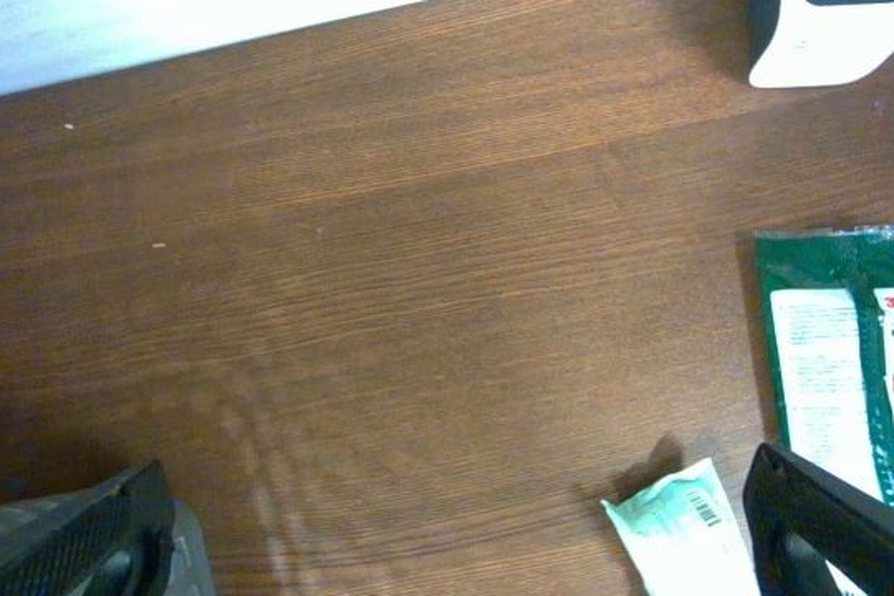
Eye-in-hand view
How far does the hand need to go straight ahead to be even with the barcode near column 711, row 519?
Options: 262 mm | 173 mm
173 mm

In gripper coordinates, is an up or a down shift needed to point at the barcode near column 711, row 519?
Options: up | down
down

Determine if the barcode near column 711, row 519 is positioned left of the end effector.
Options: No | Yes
No

